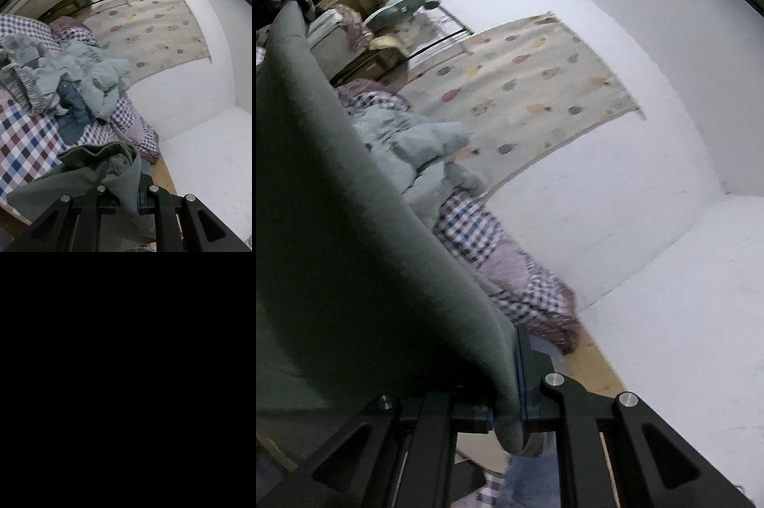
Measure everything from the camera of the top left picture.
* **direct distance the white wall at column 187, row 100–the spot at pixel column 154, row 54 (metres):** 0.84
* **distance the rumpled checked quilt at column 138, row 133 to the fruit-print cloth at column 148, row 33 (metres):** 1.26
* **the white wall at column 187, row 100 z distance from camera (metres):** 1.61
